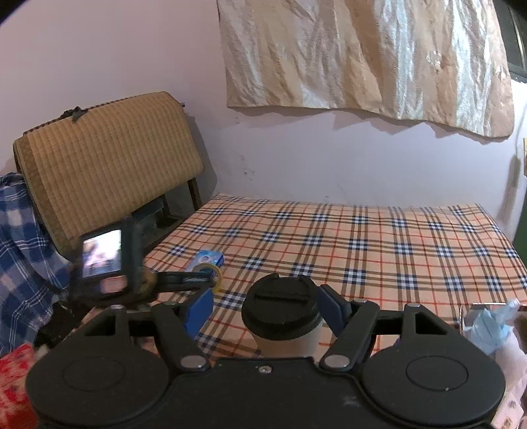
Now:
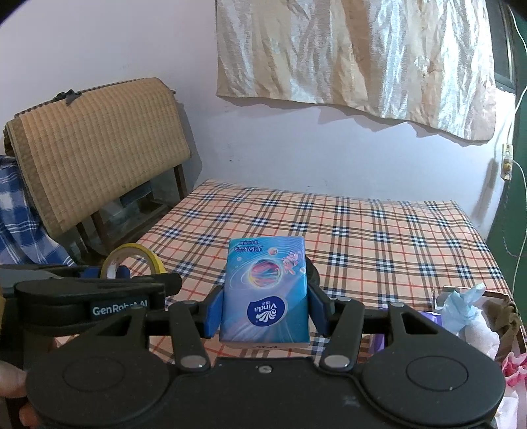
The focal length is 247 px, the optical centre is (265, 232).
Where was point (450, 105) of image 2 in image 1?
[467, 101]
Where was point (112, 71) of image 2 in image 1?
[122, 87]
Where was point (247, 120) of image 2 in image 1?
[259, 131]
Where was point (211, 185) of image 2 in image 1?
[222, 199]
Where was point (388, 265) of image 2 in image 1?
[410, 280]
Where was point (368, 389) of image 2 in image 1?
on the gripper
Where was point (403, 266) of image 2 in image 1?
[427, 281]
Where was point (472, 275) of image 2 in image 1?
[502, 286]
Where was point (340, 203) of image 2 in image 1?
[358, 212]
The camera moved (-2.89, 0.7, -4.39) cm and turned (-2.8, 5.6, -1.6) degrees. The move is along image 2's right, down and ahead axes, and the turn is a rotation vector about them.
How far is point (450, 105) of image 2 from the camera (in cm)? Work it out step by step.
In image 1: (467, 101)
Lens distortion: too large to triangulate
Depth: about 68.3 cm
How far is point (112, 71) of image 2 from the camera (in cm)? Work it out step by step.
In image 1: (122, 87)
Lens distortion: too large to triangulate
Depth: about 104.3 cm
